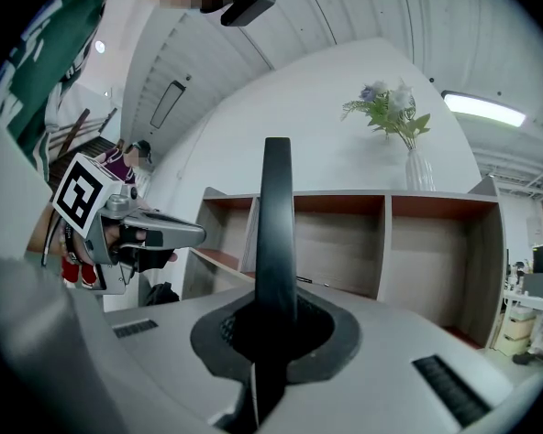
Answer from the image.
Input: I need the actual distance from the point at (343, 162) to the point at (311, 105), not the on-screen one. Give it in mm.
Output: 342 mm
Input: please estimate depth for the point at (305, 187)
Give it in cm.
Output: 41 cm
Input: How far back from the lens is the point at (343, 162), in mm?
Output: 361 mm
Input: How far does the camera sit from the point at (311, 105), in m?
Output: 0.48 m
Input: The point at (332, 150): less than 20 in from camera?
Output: yep
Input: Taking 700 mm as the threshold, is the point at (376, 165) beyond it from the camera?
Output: nope
